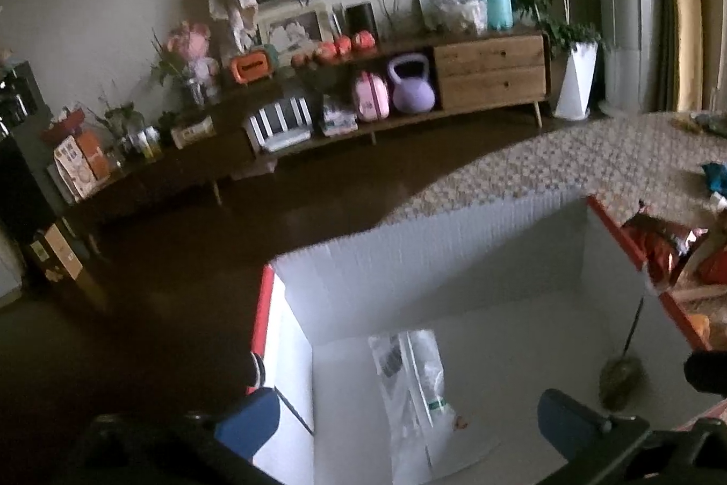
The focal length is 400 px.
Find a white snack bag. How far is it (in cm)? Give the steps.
Location: (415, 406)
Edge pixels: (423, 329), (448, 476)
Span in the image = √((448 − 423)² + (476 − 329)²) = 149 px
Physical span ≈ 11.3 cm
Distance = focal length × physical span ÷ span in the image = 400 × 11.3 ÷ 149 = 30.3 cm
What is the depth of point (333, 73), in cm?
157.6
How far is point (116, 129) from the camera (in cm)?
153.0
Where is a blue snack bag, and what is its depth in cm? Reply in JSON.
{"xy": [721, 177], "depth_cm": 43.3}
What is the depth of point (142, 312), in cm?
131.9
